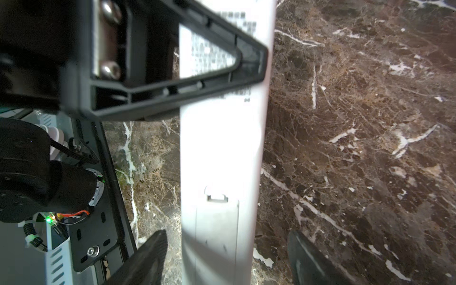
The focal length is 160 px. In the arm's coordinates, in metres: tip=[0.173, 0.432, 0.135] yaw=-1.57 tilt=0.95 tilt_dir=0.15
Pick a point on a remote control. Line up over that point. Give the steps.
Remote control: at (222, 148)
Spot straight below the gripper: (224, 238)
Error right in the picture ≈ 0.006 m
Error up in the picture ≈ 0.041 m
Picture right, in the arm's axes = (cos(yaw), sin(yaw)) = (cos(-1.57), sin(-1.57)) = (0.001, -1.000)
Picture up, in the arm's axes = (-sin(yaw), cos(yaw)) = (1.000, 0.001)
Move = error right × picture right + error up × picture up = 0.006 × (0.001, -1.000) + 0.041 × (1.000, 0.001) = (0.041, -0.006) m
Target = tip + move = (0.173, 0.432) + (0.041, -0.006) = (0.214, 0.426) m
Length of the move = √(0.041² + (-0.006)²) = 0.041 m
Already lined up (within 0.02 m)? 0.041 ≥ 0.02, so no
